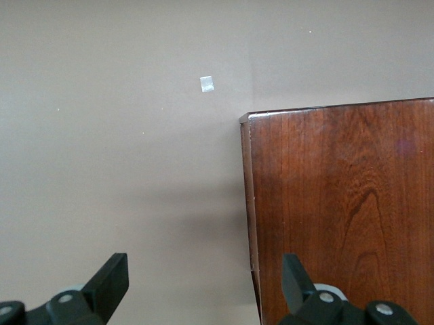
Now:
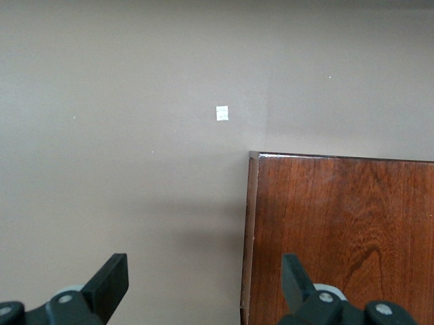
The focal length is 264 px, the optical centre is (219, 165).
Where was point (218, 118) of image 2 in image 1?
[204, 90]
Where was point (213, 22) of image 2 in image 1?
out of view
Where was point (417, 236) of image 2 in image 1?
[410, 173]
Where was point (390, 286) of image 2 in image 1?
[389, 224]
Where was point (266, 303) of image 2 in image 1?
[274, 258]
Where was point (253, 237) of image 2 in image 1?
[254, 198]
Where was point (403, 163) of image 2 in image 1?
[390, 104]
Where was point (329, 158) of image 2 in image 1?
[317, 109]
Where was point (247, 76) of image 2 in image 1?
[227, 42]
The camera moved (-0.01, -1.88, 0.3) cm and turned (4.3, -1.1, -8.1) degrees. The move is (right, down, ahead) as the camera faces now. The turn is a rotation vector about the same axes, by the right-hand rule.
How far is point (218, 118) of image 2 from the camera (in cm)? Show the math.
Match in image 1: (204, 90)
Lens distortion: small
Corrected for the turn = (204, 90) rotated by (-4.3, 1.1, 8.1) degrees = (218, 110)
Disparity in y = 110 - 118 = -8 px, too small to triangulate
Depth ≈ 54.2 cm
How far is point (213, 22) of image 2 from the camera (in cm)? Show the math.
Match in image 1: out of view, so can't triangulate
Depth ≈ 53.1 cm
